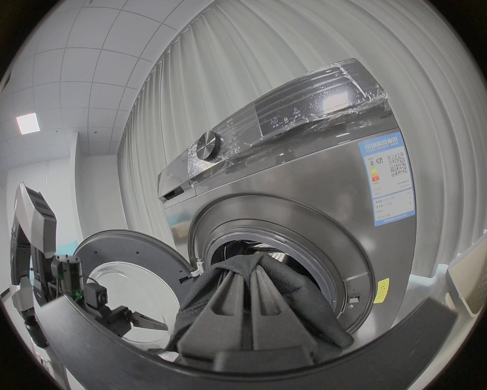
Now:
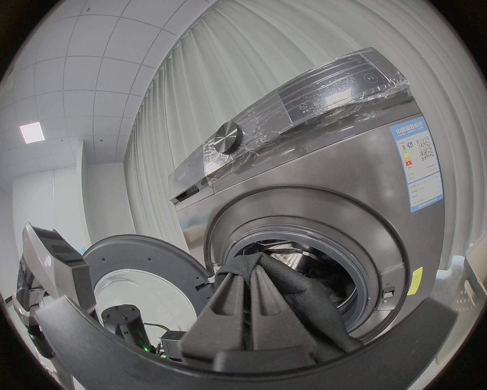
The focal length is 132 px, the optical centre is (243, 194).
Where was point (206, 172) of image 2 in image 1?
[189, 175]
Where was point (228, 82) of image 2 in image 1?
[222, 82]
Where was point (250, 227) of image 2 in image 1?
[226, 228]
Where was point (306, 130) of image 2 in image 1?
[275, 144]
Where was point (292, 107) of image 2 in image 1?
[264, 121]
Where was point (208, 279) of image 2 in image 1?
[191, 273]
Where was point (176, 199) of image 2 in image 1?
[164, 197]
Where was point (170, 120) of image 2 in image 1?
[164, 116]
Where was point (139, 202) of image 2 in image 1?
[132, 196]
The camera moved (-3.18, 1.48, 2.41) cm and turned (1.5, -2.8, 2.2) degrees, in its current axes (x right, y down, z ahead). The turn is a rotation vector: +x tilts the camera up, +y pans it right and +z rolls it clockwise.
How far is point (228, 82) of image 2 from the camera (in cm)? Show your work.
In image 1: (222, 82)
Lens distortion: too large to triangulate
Estimated depth ≈ 70.0 cm
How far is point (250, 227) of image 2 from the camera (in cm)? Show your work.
In image 1: (226, 228)
Lens distortion: small
With the camera's turn undone = (226, 228) rotated by (-1.5, 2.8, -2.2) degrees = (234, 232)
Parallax in x = 234 - 250 = -16 px
Pixels from centre = 234 - 243 = -9 px
Depth = (focal length × move right - pixels from centre × move ahead) / parallax = (132 × (-3.18) - (-9) × 2.41) / (-16) = (-419.76 - (-21.69)) / (-16) = -398.07 / (-16) = 24.9 cm
